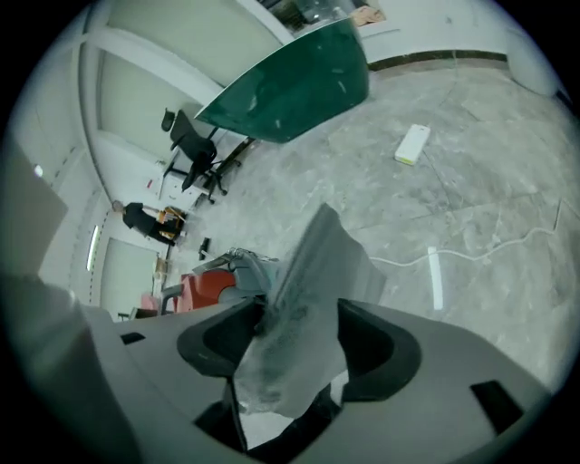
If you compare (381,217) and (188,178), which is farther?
(188,178)

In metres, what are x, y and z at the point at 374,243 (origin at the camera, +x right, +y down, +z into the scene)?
(0.277, 0.032, 0.421)

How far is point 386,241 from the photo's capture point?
398 mm

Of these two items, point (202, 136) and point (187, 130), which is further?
point (202, 136)

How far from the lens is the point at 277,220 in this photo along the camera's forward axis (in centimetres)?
75.8

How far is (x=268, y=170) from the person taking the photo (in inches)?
39.38

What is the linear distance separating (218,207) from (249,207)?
0.738 metres

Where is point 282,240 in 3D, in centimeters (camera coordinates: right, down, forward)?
(-5.3, 3.4, 69.1)

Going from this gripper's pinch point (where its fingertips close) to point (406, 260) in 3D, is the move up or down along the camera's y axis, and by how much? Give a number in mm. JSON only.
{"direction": "down", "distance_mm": 28}

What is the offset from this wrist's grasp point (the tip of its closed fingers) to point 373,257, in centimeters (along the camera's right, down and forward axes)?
(27.6, 2.6, 30.4)

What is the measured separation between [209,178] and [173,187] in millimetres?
572

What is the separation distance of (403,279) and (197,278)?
1.697 feet

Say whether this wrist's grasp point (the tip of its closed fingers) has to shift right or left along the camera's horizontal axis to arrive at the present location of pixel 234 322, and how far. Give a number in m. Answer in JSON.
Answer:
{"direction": "left", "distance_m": 0.026}

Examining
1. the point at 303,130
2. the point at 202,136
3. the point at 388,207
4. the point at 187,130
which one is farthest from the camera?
the point at 202,136

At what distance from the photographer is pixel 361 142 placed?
561 mm

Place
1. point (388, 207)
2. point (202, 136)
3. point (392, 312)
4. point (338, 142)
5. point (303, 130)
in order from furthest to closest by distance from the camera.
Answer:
point (202, 136), point (303, 130), point (338, 142), point (388, 207), point (392, 312)

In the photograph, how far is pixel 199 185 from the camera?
1.728 meters

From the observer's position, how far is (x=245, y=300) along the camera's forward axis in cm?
8.2

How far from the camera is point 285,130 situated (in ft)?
2.767

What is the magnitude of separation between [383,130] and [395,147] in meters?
0.143

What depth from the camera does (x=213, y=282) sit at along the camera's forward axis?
0.643 feet

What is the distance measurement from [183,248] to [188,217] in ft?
3.631

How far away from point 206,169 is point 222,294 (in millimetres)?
1752

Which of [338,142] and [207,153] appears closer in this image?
[338,142]

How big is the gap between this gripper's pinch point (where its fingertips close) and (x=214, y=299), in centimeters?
13.1

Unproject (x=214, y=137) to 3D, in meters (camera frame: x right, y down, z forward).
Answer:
(-1.060, -1.312, 1.474)

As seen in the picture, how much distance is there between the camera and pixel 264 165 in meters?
1.083
